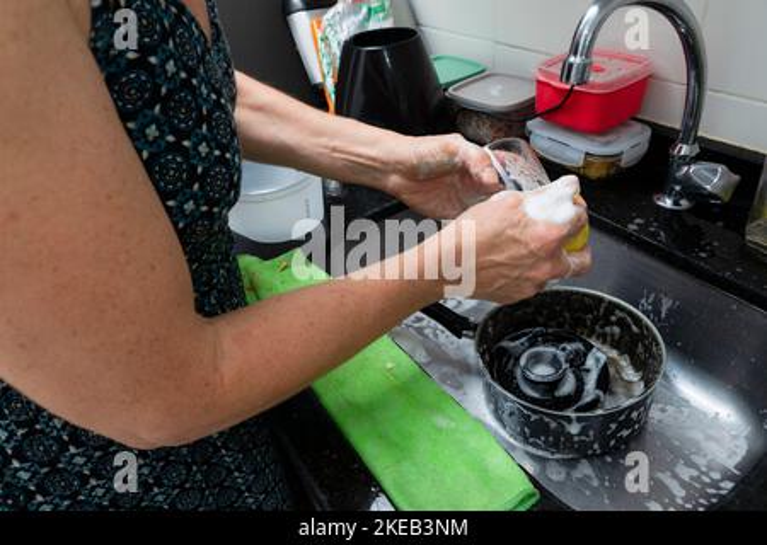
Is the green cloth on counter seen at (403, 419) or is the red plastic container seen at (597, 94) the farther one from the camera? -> The red plastic container is farther.
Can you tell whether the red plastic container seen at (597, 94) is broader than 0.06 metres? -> yes
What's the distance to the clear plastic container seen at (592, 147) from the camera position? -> Its depth is about 0.989 metres.
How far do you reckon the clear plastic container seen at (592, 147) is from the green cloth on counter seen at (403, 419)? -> I'd say 0.443 metres.
